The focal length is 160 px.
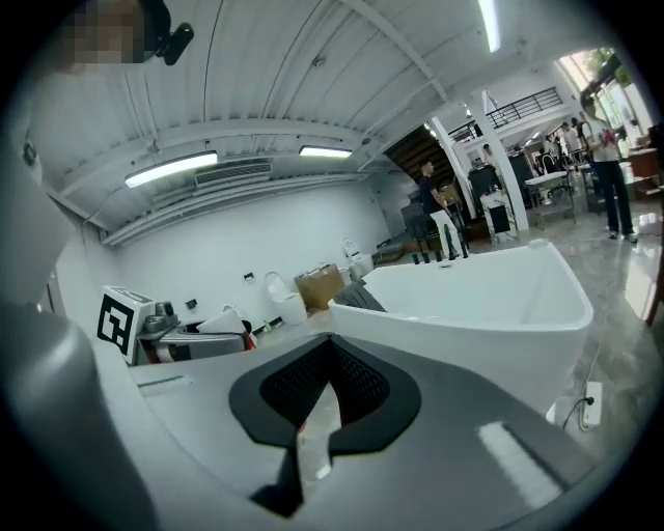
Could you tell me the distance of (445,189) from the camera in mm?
2663

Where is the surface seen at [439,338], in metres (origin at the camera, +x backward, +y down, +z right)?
(-0.528, 0.320, 0.439)

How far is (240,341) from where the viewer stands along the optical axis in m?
0.14

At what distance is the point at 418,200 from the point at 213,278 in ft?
15.47

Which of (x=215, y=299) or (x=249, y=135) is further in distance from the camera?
(x=215, y=299)

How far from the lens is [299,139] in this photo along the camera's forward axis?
7.492 ft

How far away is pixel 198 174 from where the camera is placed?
172.4 centimetres

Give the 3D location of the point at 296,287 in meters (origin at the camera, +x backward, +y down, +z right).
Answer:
(-3.194, 0.576, -0.730)

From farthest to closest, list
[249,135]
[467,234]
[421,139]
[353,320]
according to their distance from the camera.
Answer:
[421,139] > [467,234] > [249,135] > [353,320]

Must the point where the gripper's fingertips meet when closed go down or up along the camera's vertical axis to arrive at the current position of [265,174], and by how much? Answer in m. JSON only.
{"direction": "up", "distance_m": 1.625}

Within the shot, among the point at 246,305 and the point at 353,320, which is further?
the point at 246,305

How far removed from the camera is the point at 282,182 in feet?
9.37

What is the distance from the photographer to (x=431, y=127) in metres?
2.58

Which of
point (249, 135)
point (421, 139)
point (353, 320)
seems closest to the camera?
point (353, 320)

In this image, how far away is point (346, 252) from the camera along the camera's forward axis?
12.987ft

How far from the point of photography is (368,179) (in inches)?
200.91

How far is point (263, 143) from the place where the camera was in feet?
6.63

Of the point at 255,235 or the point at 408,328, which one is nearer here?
the point at 408,328

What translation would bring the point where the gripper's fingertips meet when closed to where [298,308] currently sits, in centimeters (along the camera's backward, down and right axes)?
(-239.7, 74.7, -53.9)

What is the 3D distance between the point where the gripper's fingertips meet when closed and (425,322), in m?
0.63

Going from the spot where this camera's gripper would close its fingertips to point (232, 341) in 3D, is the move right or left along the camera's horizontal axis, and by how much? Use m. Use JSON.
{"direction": "left", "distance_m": 0.096}

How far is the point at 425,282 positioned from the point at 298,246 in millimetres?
2693

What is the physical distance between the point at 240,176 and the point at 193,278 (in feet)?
6.30

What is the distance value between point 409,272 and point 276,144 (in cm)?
271.0

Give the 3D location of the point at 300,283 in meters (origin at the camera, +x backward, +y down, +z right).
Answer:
(-3.007, 0.458, -0.603)

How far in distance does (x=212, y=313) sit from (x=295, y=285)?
165.8 centimetres

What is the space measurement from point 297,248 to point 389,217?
145.05 inches
